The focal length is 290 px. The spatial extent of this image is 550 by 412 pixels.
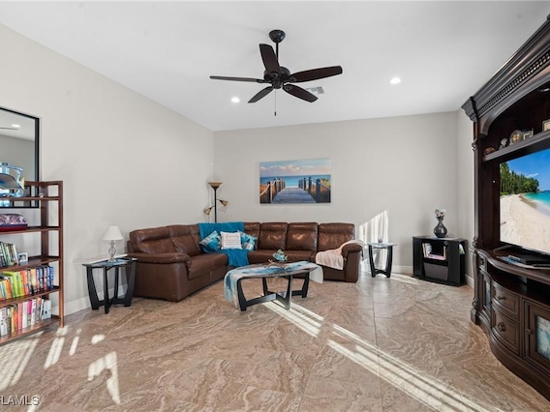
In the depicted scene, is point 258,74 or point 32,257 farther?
point 258,74

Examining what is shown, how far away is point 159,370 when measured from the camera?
221 centimetres

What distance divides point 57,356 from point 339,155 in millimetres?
5055

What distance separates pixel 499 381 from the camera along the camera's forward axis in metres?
2.00

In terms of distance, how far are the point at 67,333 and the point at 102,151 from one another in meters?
2.20

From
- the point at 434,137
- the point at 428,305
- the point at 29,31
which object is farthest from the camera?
the point at 434,137

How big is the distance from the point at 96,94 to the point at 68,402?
3438 millimetres

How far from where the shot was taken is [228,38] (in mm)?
2928

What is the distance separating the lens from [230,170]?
650 centimetres

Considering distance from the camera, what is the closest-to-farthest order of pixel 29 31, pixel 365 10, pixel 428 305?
pixel 365 10
pixel 29 31
pixel 428 305

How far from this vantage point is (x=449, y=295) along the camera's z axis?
13.0 feet

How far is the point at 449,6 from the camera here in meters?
2.42

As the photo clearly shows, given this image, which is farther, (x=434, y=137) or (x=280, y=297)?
(x=434, y=137)

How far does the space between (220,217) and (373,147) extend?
357cm

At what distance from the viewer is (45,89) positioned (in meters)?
3.21

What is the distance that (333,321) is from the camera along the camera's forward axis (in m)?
3.09

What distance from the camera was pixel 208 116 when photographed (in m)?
5.56

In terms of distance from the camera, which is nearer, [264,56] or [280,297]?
[264,56]

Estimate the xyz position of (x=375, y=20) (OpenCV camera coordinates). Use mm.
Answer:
(917, -1691, 2628)

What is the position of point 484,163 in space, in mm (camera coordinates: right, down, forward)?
(2199, -442, 2991)

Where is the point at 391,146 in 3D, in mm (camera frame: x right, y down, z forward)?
(2215, -1128, 5451)

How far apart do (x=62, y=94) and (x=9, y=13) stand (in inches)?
33.7

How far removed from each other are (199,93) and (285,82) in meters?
1.86
